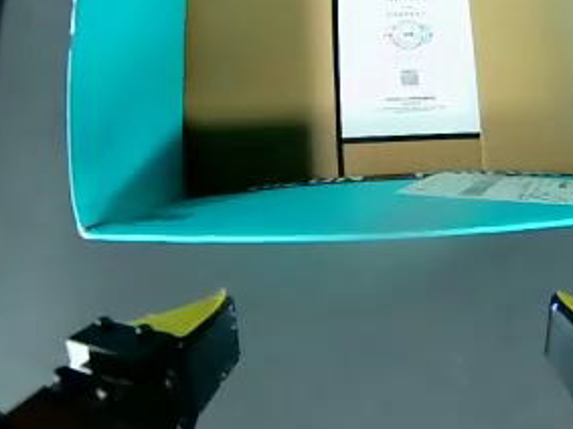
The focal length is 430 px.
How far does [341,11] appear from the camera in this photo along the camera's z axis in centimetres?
32.5

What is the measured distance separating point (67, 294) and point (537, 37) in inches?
21.49

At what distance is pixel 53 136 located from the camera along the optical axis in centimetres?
42.2

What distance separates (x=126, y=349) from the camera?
80 millimetres

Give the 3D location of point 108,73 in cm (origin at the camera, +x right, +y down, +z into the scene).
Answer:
(-12.3, -8.6, 25.6)

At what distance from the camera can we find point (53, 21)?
40.7 centimetres

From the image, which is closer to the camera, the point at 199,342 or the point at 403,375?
the point at 199,342

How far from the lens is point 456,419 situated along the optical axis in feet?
1.181

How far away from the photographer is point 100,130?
0.252m

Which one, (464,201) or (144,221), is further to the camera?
(144,221)

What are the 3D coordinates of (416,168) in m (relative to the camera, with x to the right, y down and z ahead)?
(0.104, -0.036, 0.330)

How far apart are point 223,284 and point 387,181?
0.585 feet

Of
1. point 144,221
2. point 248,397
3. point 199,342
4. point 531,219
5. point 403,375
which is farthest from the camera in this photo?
point 248,397

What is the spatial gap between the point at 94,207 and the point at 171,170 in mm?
105

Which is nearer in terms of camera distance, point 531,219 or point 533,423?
point 531,219

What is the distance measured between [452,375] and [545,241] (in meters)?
0.150

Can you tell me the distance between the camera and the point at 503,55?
295 millimetres

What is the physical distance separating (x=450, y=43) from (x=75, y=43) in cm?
28.0

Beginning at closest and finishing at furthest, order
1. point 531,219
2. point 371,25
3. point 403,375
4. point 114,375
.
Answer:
point 114,375, point 531,219, point 371,25, point 403,375

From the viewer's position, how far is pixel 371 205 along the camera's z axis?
24.4 cm

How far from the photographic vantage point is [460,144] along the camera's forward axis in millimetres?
317

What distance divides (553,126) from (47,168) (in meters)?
0.511

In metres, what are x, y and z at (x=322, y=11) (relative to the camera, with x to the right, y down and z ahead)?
(0.025, -0.169, 0.329)
